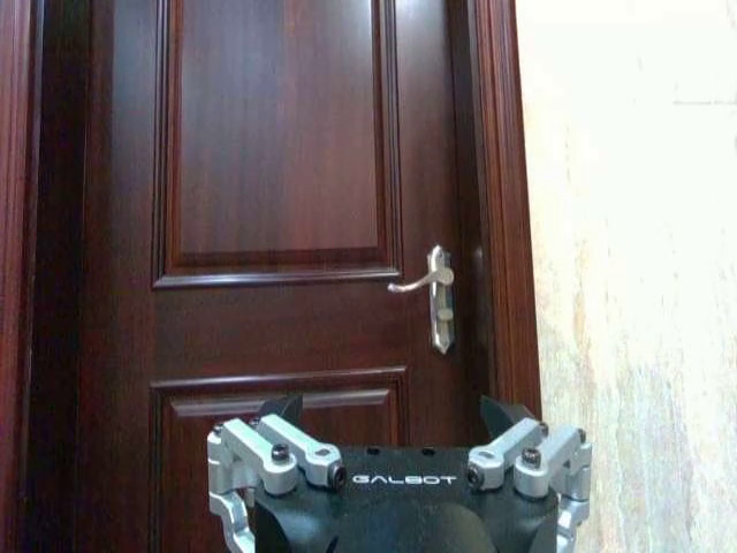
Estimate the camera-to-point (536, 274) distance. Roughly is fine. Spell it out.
sixty-two centimetres
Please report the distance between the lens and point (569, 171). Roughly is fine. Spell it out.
sixty-four centimetres
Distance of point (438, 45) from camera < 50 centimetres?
no
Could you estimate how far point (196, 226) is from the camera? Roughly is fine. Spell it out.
sixty-eight centimetres
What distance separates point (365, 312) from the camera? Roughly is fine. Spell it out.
sixty-nine centimetres
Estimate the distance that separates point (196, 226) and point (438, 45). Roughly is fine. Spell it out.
fifty-three centimetres
